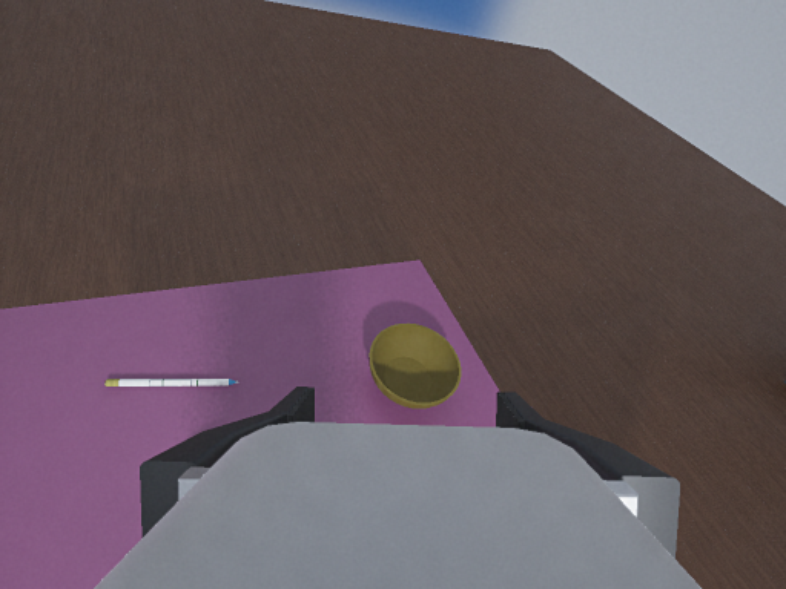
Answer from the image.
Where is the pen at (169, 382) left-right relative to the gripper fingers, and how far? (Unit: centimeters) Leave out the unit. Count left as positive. 24.1
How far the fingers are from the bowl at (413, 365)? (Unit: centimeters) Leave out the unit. 34.7
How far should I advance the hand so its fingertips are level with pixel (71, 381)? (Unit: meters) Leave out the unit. 0.222
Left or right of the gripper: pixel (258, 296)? left
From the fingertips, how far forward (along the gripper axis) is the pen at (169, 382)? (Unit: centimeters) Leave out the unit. 24.0
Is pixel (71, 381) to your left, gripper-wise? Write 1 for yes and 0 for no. 1
